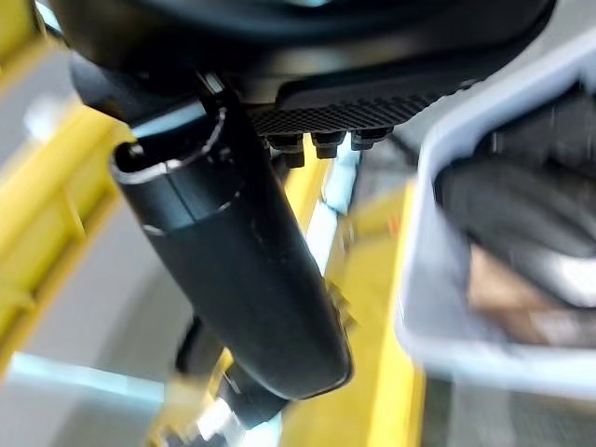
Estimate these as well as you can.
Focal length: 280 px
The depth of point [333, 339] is 3 in.
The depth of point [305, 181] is 24 in.
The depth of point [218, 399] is 11 in.
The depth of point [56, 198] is 17 in.
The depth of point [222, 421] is 11 in.
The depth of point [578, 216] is 11 in.
